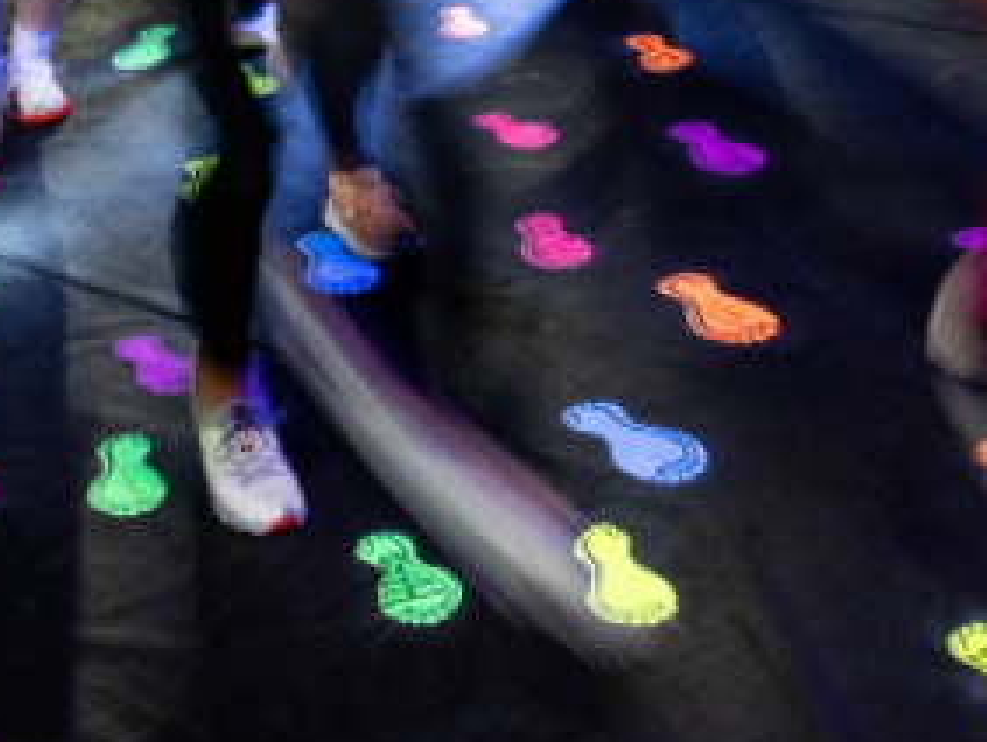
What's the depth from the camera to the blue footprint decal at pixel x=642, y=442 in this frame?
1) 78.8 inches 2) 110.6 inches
1
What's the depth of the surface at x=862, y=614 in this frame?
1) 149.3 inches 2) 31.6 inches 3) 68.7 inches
3
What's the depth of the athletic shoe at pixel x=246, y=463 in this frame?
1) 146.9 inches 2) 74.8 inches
2
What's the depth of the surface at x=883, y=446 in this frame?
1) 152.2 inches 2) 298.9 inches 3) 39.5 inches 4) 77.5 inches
4
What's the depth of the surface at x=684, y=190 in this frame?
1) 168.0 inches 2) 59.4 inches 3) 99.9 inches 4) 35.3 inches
3
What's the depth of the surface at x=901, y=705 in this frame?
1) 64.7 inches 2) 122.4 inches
1
